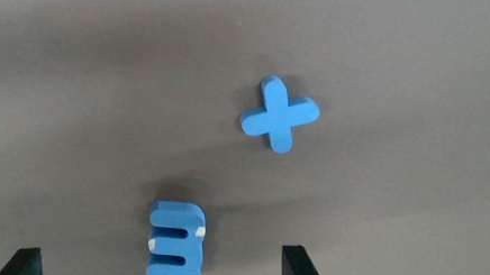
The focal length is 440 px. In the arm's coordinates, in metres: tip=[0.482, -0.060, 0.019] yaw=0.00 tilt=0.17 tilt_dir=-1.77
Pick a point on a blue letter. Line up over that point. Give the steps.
Blue letter: pixel (178, 244)
Where the gripper would land: (165, 229)
Error right in the picture ≈ 0.005 m
Error up in the picture ≈ -0.008 m
Picture right, in the arm's axes = (cos(yaw), sin(yaw)) = (cos(0.00), sin(0.00)) = (1.000, 0.000)
Picture up, in the arm's axes = (-sin(yaw), cos(yaw)) = (0.000, 1.000)
Move = error right × picture right + error up × picture up = 0.005 × (1.000, 0.000) + (-0.008) × (0.000, 1.000) = (0.005, -0.008) m
Goal = tip + move = (0.482, -0.060) + (0.005, -0.008) = (0.487, -0.068) m
Distance to move = √(0.005² + (-0.008)²) = 0.009 m
Lined up before moving (within 0.02 m)? 0.009 < 0.02, so yes
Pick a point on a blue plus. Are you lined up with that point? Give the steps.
Blue plus: pixel (278, 113)
Where the gripper would land: (165, 229)
Error right in the picture ≈ 0.045 m
Error up in the picture ≈ 0.051 m
Picture right, in the arm's axes = (cos(yaw), sin(yaw)) = (cos(0.00), sin(0.00)) = (1.000, 0.000)
Picture up, in the arm's axes = (-sin(yaw), cos(yaw)) = (0.000, 1.000)
Move = error right × picture right + error up × picture up = 0.045 × (1.000, 0.000) + 0.051 × (0.000, 1.000) = (0.045, 0.051) m
Goal = tip + move = (0.482, -0.060) + (0.045, 0.051) = (0.527, -0.009) m
Distance to move = √(0.045² + 0.051²) = 0.068 m
Lined up (within 0.02 m)? 0.068 ≥ 0.02, so no
